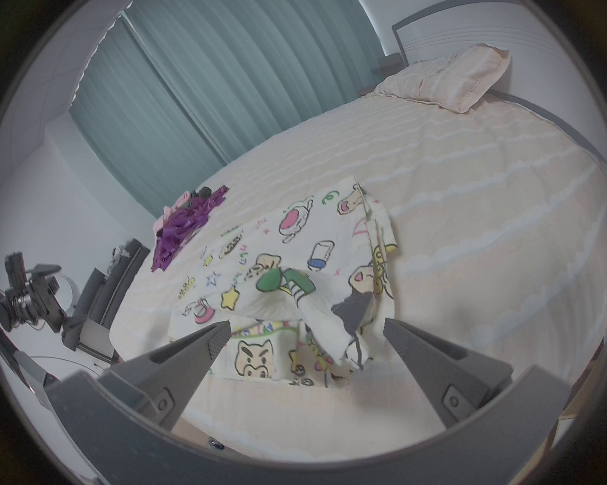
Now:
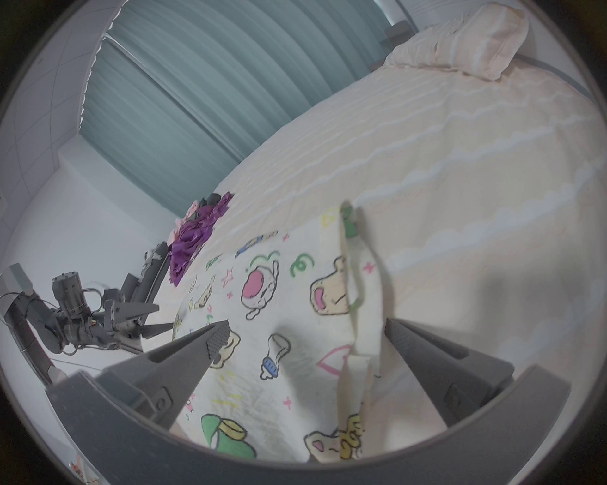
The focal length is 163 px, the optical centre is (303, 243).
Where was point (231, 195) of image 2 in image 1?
[227, 188]
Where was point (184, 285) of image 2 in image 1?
[176, 268]
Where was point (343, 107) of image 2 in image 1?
[338, 124]
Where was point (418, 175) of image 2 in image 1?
[402, 170]
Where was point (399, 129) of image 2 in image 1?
[388, 144]
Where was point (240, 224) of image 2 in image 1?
[248, 207]
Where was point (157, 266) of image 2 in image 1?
[125, 265]
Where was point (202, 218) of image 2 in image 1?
[194, 208]
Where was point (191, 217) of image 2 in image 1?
[183, 205]
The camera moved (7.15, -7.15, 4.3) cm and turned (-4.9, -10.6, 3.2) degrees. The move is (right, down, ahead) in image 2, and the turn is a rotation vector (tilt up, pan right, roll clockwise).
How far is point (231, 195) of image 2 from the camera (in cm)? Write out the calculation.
Match in image 1: (227, 188)
Lens distortion: too large to triangulate
Depth ≈ 59.2 cm
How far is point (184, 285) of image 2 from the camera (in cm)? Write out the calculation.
Match in image 1: (176, 268)
Lens distortion: too large to triangulate
Depth ≈ 39.8 cm
